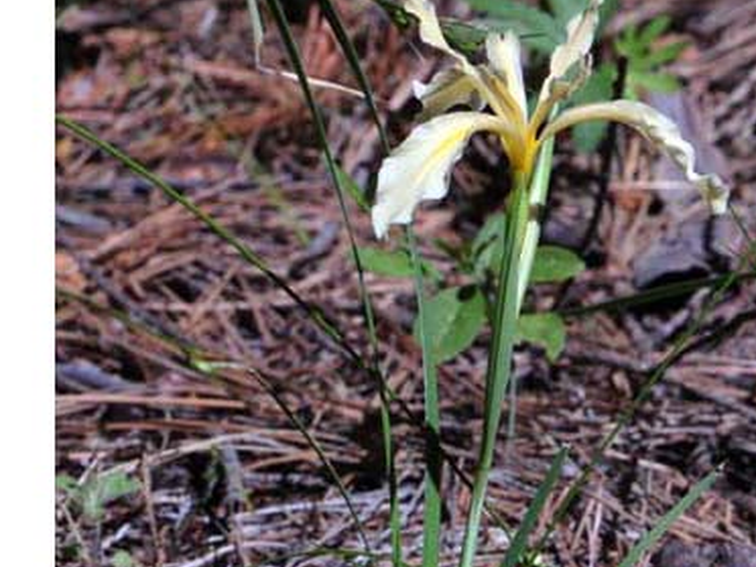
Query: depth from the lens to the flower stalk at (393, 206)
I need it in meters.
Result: It's about 0.535 meters away.
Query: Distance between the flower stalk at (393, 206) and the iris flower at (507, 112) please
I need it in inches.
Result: Just about 1.6 inches.
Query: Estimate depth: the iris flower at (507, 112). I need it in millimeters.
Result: 554 millimeters or so.
